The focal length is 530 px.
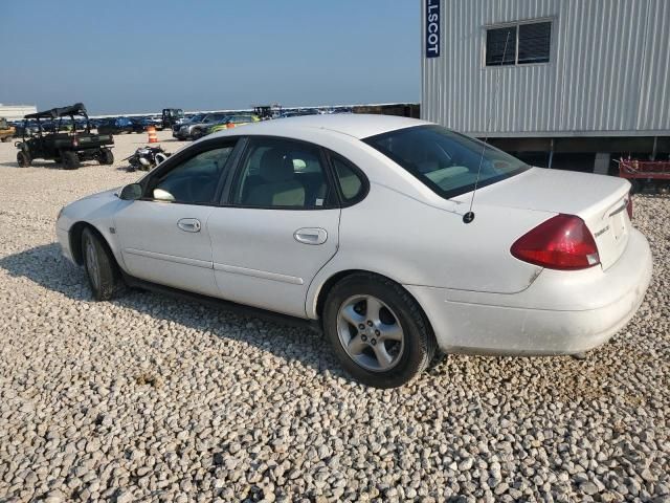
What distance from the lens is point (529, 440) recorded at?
268 centimetres

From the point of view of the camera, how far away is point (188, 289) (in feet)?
13.6

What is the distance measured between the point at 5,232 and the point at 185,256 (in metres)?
6.07

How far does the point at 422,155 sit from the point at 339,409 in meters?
1.59

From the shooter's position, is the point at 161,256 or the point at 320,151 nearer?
the point at 320,151

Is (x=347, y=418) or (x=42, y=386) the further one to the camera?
(x=42, y=386)

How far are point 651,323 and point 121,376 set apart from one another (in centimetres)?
381

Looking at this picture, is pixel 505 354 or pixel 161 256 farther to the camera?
pixel 161 256

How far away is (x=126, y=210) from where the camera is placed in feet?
14.6

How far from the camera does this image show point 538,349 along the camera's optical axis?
8.91ft

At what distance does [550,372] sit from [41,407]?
3.15m

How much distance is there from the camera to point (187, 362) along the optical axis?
3.75 metres

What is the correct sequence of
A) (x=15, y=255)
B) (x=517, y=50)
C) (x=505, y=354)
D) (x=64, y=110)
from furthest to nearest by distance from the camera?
(x=64, y=110) → (x=517, y=50) → (x=15, y=255) → (x=505, y=354)

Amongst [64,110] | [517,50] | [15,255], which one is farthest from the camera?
[64,110]

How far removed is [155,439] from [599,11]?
1063 centimetres

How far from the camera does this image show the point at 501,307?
105 inches

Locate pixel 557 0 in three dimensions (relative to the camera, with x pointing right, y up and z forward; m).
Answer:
(4.23, 4.77, 10.12)

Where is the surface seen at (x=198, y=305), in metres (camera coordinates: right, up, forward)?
(-1.22, -0.48, 4.75)

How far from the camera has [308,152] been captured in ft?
11.2

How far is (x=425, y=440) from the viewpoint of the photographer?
8.99 ft

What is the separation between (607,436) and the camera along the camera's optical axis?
267 cm

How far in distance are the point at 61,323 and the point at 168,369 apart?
154cm

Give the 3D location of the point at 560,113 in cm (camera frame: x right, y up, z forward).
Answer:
(450, 274, 1060)
